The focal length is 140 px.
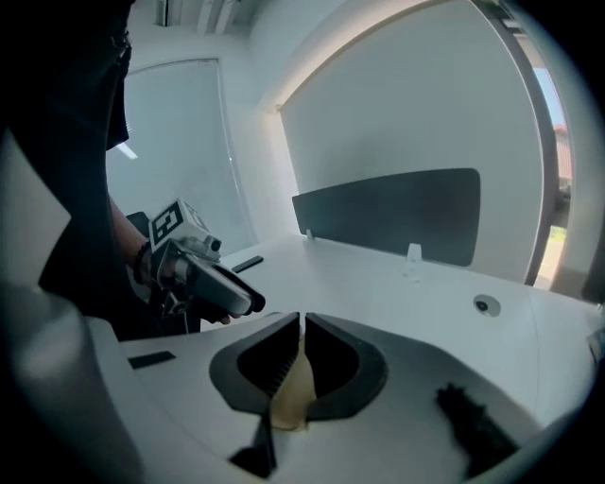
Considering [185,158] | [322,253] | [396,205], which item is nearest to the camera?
[396,205]

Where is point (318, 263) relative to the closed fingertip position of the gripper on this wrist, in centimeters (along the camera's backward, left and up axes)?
(-39.5, -5.7, -2.4)

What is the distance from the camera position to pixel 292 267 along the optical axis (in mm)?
520

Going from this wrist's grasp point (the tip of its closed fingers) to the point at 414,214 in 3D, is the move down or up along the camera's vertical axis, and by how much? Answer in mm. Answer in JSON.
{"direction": "up", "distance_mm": 125}

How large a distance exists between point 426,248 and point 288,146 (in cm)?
98.9

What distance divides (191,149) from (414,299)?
1218 mm

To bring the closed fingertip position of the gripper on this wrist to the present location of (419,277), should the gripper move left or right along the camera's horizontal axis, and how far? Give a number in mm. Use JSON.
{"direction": "right", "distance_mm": 295}

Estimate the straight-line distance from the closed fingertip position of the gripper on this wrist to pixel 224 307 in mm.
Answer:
81

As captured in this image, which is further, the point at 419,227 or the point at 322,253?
the point at 322,253

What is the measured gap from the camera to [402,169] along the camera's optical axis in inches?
16.51

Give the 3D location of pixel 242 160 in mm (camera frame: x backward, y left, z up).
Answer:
(-824, 404, 535)

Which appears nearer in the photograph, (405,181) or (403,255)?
(405,181)

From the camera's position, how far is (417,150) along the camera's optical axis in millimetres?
351

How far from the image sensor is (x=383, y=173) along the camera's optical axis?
1.589ft

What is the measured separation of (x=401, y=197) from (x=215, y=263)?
0.441m

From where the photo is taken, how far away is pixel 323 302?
1.041 ft

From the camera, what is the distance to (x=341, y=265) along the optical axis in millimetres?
451

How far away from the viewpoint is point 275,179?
0.948 meters

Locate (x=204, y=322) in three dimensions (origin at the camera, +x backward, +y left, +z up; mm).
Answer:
(-316, 274, -225)

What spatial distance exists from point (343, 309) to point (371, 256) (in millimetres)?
239

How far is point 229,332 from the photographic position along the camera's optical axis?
68 mm

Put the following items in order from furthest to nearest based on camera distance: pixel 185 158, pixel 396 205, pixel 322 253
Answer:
pixel 185 158 → pixel 322 253 → pixel 396 205

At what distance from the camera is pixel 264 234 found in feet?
3.212

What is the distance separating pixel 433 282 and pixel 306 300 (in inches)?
12.33

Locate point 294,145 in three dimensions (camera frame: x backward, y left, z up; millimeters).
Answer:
(-835, 62, 635)

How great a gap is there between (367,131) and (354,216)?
35.7 centimetres

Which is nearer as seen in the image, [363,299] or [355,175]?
[363,299]
